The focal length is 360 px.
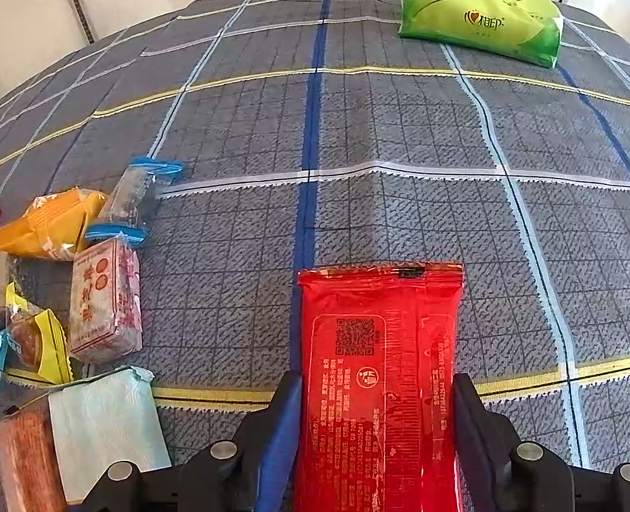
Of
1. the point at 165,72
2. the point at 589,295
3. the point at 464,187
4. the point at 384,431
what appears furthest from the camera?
the point at 165,72

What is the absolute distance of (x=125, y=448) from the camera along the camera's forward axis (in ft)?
0.342

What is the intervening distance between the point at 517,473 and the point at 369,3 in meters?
0.413

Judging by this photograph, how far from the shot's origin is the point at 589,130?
0.601ft

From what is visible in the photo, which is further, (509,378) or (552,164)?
(552,164)

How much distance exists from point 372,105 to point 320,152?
0.052 metres

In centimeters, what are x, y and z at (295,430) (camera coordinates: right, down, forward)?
(-0.7, 5.0, 9.6)

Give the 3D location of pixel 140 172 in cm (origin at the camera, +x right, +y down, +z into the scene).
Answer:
(-9.4, -4.5, 17.4)

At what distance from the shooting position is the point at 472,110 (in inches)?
7.76

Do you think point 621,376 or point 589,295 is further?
point 589,295

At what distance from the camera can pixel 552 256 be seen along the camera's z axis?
0.453 feet

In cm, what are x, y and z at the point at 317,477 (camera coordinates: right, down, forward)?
(-0.2, 6.8, 9.7)

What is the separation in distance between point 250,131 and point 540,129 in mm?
179

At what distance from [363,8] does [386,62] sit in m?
0.136

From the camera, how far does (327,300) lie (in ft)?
0.420

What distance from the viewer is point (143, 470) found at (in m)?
0.100

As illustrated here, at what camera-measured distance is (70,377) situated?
5.07 inches

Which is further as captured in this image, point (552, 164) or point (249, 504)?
point (552, 164)

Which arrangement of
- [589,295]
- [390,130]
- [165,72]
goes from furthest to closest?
[165,72]
[390,130]
[589,295]

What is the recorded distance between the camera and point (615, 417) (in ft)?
0.312

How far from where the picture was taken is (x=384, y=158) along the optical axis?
0.179 m

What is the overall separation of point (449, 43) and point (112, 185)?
275 mm

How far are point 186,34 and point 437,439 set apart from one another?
43.0 cm
